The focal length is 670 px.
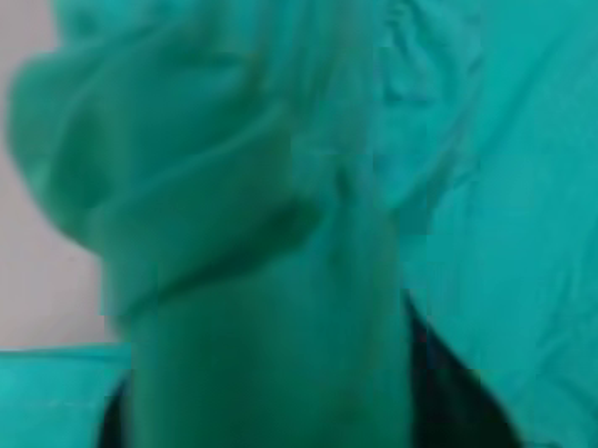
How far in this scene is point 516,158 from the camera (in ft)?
0.698

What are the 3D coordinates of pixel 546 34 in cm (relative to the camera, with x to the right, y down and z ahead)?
(8.2, -6.4, 23.5)

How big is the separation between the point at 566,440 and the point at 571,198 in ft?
0.228

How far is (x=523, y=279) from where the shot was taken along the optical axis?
0.194 m

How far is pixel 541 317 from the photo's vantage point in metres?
0.188

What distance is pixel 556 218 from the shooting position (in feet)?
0.667

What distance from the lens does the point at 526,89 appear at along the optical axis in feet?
0.735

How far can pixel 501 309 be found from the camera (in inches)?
7.47

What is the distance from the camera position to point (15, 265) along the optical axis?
26.4 cm

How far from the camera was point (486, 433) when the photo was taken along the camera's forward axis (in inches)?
2.91

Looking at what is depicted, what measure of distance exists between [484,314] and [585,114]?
0.255ft

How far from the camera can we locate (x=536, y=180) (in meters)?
0.210

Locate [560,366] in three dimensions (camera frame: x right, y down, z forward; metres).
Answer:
(0.068, 0.038, 0.182)

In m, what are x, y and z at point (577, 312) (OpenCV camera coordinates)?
(0.074, 0.024, 0.189)
